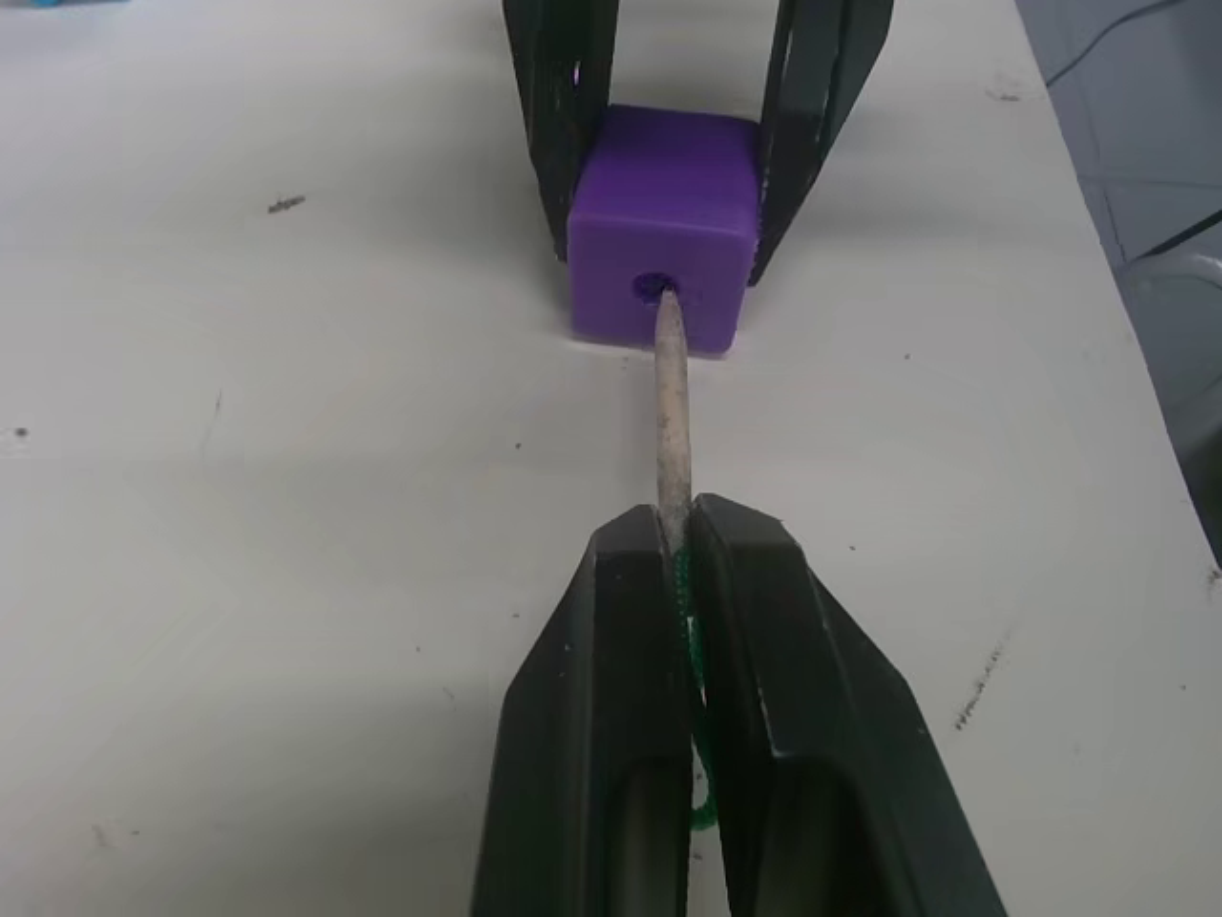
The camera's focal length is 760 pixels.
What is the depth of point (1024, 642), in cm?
11.3
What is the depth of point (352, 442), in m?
0.125
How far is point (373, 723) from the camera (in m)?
0.106
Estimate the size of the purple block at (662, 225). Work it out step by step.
True size ≈ 3.8 cm
Endpoints: (649, 344), (676, 112)
Size in the image = √((676 - 649)² + (344 - 112)²) = 234 px
